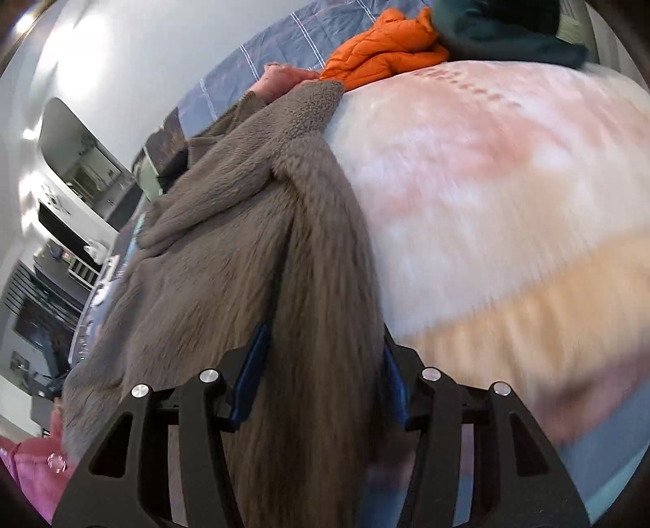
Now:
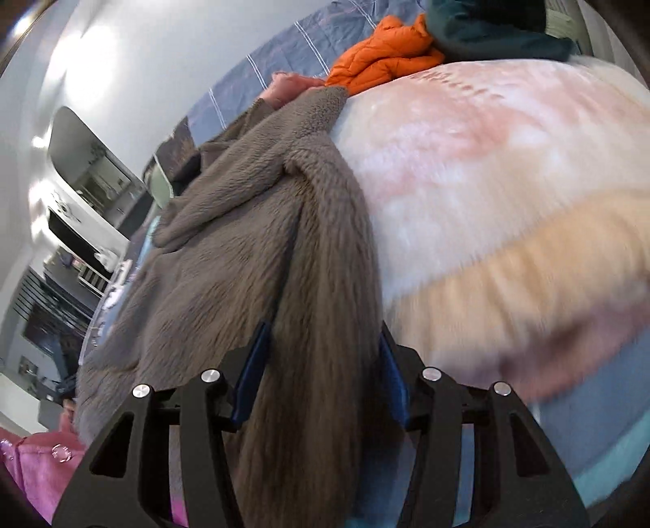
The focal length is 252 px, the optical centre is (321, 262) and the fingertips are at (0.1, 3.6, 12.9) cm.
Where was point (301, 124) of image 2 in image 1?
[293, 122]
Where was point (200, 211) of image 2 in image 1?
[184, 215]
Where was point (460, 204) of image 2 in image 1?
[473, 232]
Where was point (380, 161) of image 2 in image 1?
[381, 170]
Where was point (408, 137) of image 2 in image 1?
[413, 144]
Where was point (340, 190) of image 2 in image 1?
[334, 204]
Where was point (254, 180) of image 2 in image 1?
[240, 185]
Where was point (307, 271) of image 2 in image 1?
[299, 297]
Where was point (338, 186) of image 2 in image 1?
[332, 200]
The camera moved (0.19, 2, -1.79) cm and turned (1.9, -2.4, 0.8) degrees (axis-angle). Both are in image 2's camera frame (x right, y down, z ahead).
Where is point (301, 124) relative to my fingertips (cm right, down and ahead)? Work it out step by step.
Match in image 1: (293, 122)
Lens distortion: large, but it has little effect on this depth
Corrected for the turn = (293, 122) rotated by (-1.9, 2.4, -0.8) degrees = (302, 134)
Disparity in y = 134 - 124 = 10 px
Pixels from centre = 134 - 262 = -128 px
Depth = (focal length * move down - pixels from centre * move ahead) / disparity = (252 * 2 - (-128) * (-1.79)) / 10 = (504 - 229.12) / 10 = 274.88 / 10 = 27.5 cm
Right of the camera ≈ -2.4 cm
Down from the camera ≈ -16.9 cm
From the fingertips = (right, down, depth) - fingertips = (-2.4, -16.9, 27.5) - (0.1, 3.6, 12.9) = (-2.5, -20.5, 14.6) cm
Between the fingers? no
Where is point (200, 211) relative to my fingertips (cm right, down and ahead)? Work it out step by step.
Match in image 1: (184, 215)
Lens distortion: large, but it has little effect on this depth
Corrected for the turn = (184, 215) rotated by (-1.9, 2.4, -0.8) degrees = (198, 226)
Disparity in y = 226 - 211 = 15 px
Pixels from centre = 226 - 262 = -36 px
Depth = (focal length * move down - pixels from centre * move ahead) / disparity = (252 * 2 - (-36) * (-1.79)) / 15 = (504 - 64.44) / 15 = 439.56 / 15 = 29.3 cm
Right of the camera ≈ -15.5 cm
Down from the camera ≈ -6.5 cm
From the fingertips = (right, down, depth) - fingertips = (-15.5, -6.5, 29.3) - (0.1, 3.6, 12.9) = (-15.6, -10.1, 16.4) cm
Between the fingers? no
